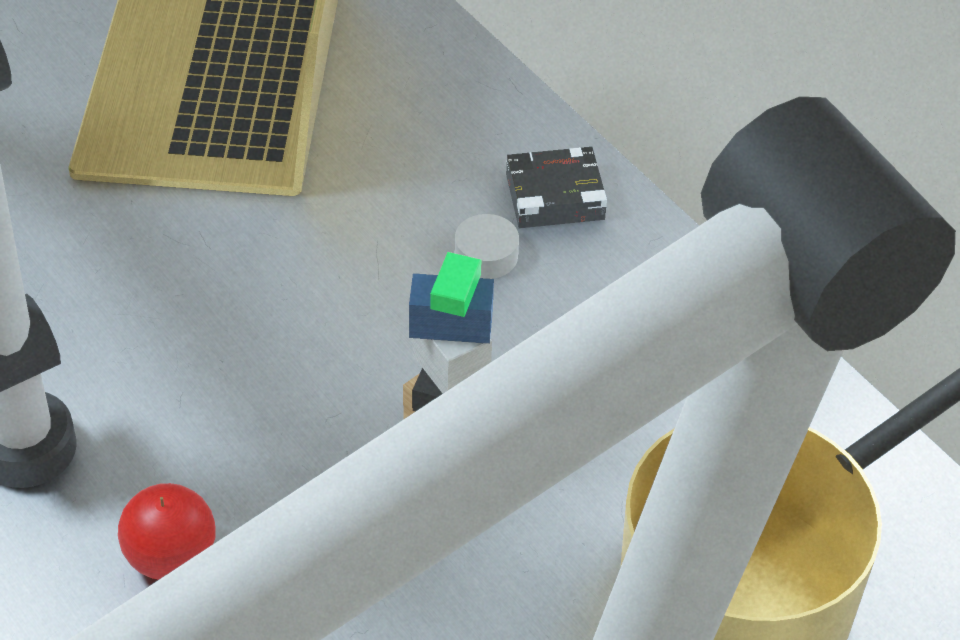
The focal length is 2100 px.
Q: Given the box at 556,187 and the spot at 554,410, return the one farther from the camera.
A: The box at 556,187 is further.
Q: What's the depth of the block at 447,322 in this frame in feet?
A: The block at 447,322 sits about 5.6 ft away.
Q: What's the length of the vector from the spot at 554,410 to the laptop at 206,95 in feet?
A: Roughly 3.6 ft.
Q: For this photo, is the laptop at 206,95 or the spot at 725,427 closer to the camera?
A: The spot at 725,427 sits closer.
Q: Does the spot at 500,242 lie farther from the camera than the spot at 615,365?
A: yes
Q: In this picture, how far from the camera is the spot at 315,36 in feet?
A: The depth is 6.1 ft.
